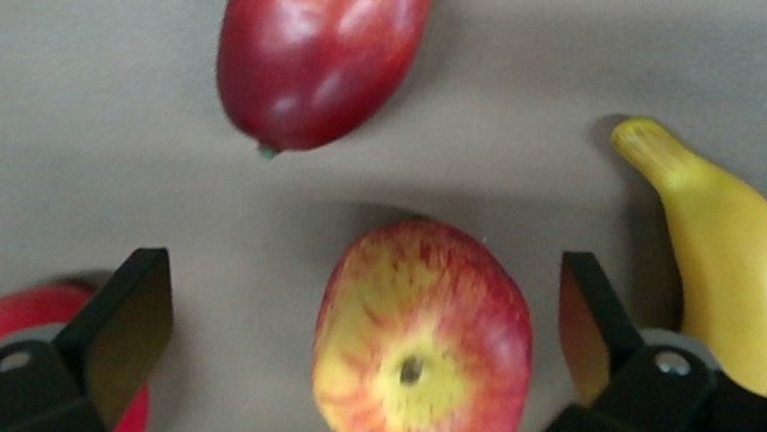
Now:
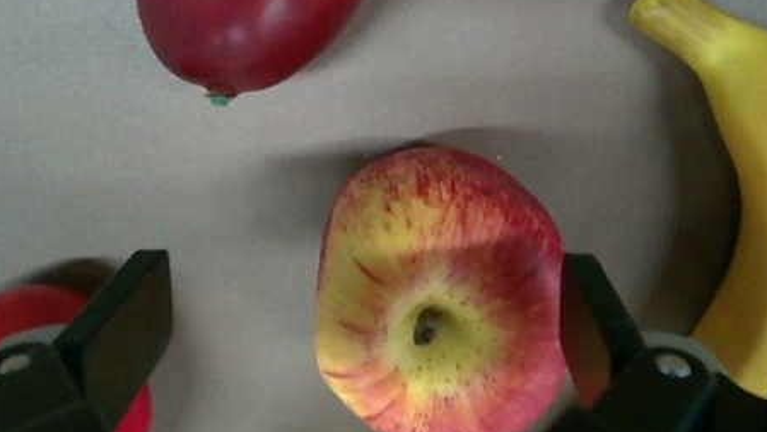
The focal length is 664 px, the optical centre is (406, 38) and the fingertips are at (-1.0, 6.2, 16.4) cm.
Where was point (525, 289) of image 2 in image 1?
[496, 351]
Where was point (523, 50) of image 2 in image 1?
[518, 151]
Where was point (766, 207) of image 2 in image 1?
[702, 316]
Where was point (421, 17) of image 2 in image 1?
[438, 110]
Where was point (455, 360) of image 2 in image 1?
[430, 402]
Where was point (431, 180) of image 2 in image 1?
[432, 248]
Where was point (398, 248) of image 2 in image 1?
[400, 300]
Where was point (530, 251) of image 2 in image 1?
[504, 320]
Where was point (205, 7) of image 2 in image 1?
[276, 80]
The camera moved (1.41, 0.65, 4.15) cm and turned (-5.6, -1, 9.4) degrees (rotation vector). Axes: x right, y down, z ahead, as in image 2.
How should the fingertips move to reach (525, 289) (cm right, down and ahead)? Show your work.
In image 1: (496, 351)
Lens distortion: small
With the camera's turn undone = (496, 351) rotated by (5.6, 1, -9.4) degrees = (547, 257)
Shift in y = 257 - 289 = -32 px
Pixels from centre = 257 - 38 = 219 px
Depth = (focal length * move down - pixels from centre * move ahead) / shift = (664 * 0.65 - 219 * 4.15) / (-32) = (431.6 - 908.85) / (-32) = -477.25 / (-32) = 14.9 cm
Right of the camera = (x - centre x) * depth / focal length = (525 - 406) * 14.9 / 664 = 2.7 cm
Down from the camera = (y - centre y) * depth / focal length = (289 - 38) * 14.9 / 664 = 5.6 cm
Offset = (right, down, depth) - fingertips = (2.7, 5.6, 14.9) - (-1.0, 6.2, 16.4) = (3.7, -0.6, -1.5) cm
If I closed now, would that point be between the fingertips? maybe
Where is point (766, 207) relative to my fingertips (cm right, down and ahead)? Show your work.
In image 1: (702, 316)
Lens distortion: small
With the camera's turn undone = (702, 316) rotated by (5.6, 1, -9.4) degrees = (742, 194)
Shift in x = 742 - 766 = -24 px
Pixels from centre = 742 - 406 = 336 px
Depth = (focal length * move right - pixels from centre * move ahead) / shift = (664 * 1.41 - 336 * 4.15) / (-24) = (936.24 - 1394.4) / (-24) = -458.16 / (-24) = 19.1 cm
Right of the camera = (x - centre x) * depth / focal length = (766 - 406) * 19.1 / 664 = 10.4 cm
Down from the camera = (y - centre y) * depth / focal length = (207 - 38) * 19.1 / 664 = 4.9 cm
Offset = (right, down, depth) - fingertips = (10.4, 4.9, 19.1) - (-1.0, 6.2, 16.4) = (11.4, -1.3, 2.7) cm
If I closed now, would that point be between the fingertips? no
